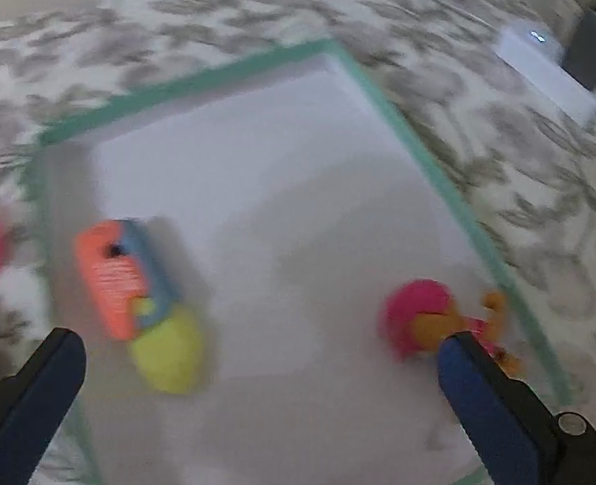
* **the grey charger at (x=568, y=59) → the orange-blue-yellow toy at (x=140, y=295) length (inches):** 14.3
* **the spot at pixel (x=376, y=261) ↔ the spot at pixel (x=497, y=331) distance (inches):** 3.1
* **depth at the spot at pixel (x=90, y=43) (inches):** 13.2
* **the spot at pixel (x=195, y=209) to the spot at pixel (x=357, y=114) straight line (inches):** 5.2
